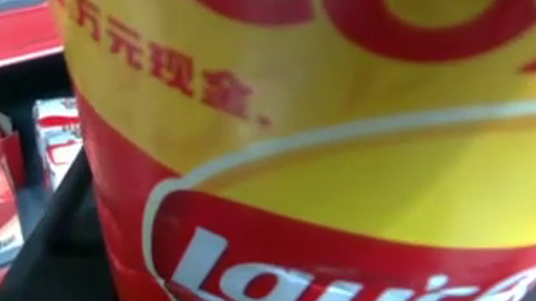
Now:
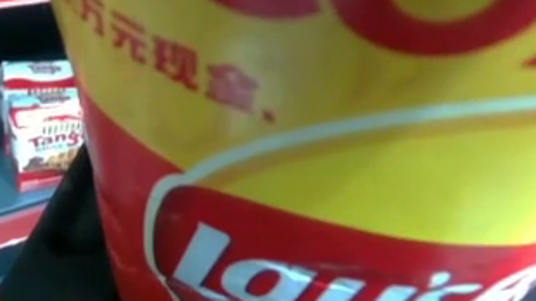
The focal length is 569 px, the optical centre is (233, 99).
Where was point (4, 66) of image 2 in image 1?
[38, 105]
